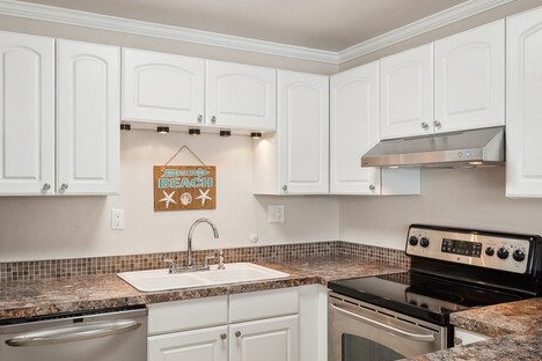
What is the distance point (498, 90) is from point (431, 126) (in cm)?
40

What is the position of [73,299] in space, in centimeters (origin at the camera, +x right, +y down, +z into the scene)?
(-88, 53, 221)

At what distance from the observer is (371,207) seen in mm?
3395

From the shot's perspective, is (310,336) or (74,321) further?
(310,336)

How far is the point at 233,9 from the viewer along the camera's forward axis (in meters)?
2.72

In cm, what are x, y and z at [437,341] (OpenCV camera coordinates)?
(67, 66, 204)

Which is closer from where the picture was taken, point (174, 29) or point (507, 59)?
point (507, 59)

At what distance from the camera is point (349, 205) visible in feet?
11.8

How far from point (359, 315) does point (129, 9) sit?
2.01m

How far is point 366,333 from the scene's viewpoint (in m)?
2.43

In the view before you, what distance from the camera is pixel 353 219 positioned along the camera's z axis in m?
3.55

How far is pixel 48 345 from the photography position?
6.83 ft

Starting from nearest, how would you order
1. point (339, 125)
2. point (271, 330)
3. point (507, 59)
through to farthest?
point (507, 59) → point (271, 330) → point (339, 125)

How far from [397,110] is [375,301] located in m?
1.03

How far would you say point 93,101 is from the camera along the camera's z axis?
8.16 ft

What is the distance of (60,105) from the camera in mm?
2406

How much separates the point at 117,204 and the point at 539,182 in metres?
2.13

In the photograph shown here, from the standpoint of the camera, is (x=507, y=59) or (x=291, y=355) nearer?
(x=507, y=59)

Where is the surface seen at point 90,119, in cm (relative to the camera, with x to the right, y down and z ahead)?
(-89, -30, 248)

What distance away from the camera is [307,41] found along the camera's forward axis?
3.32 metres

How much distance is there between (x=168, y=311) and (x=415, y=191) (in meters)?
1.59

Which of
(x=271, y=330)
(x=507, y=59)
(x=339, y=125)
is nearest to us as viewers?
(x=507, y=59)

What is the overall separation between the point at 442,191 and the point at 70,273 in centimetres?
213
